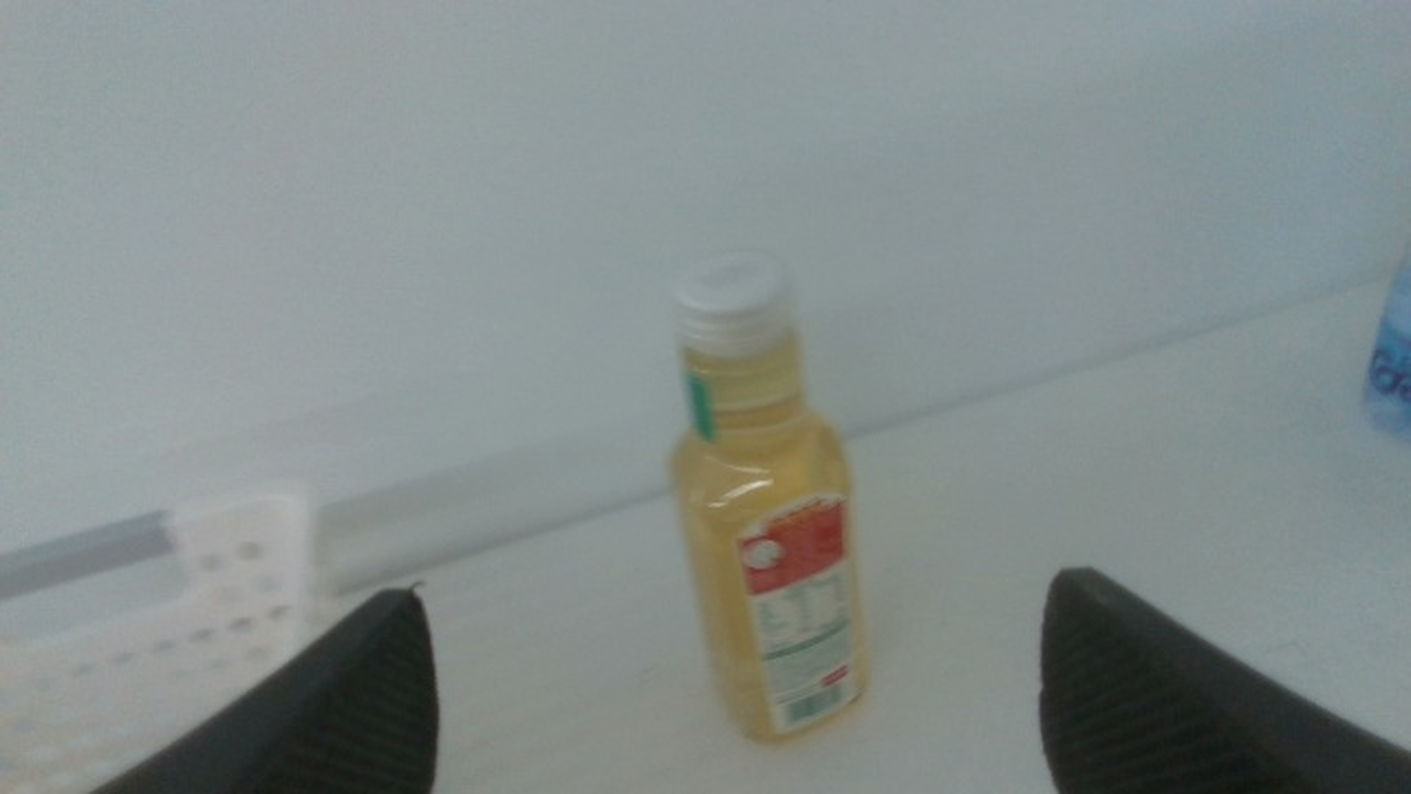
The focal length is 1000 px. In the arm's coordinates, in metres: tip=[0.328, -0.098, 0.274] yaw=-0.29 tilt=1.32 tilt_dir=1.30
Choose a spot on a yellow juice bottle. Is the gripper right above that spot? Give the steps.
Yellow juice bottle: pixel (761, 530)
Where the gripper would land: below the picture
Error right in the picture ≈ -0.002 m
Error up in the picture ≈ 0.165 m
Picture right, in the arm's axes = (cos(yaw), sin(yaw)) = (cos(-0.29), sin(-0.29)) = (0.958, -0.286)
Picture up, in the arm's axes = (-sin(yaw), cos(yaw)) = (0.286, 0.958)
Move = error right × picture right + error up × picture up = -0.002 × (0.958, -0.286) + 0.165 × (0.286, 0.958) = (0.045, 0.159) m
Goal = tip + move = (0.328, -0.098) + (0.045, 0.159) = (0.373, 0.061) m
Length of the move = √(0.045² + 0.159²) = 0.165 m
Lined up (within 0.02 m)? 0.165 ≥ 0.02, so no
